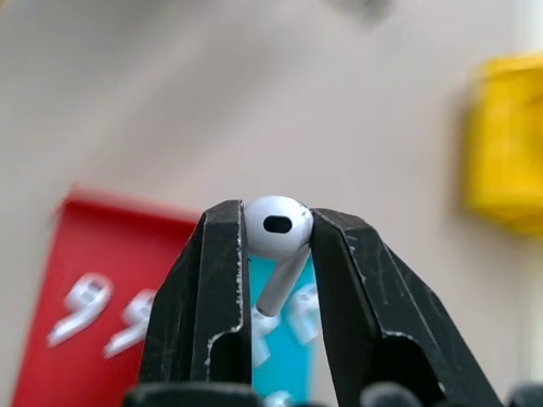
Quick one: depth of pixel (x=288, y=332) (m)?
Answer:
Approximately 0.221m.
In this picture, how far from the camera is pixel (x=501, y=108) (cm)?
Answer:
Its depth is about 29.3cm.
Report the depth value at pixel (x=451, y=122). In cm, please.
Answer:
About 29.7cm from the camera.
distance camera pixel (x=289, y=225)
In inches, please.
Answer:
The depth is 3.7in.
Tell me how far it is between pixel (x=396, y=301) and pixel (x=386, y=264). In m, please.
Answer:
About 0.008m apart.
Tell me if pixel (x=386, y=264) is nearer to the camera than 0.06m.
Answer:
No
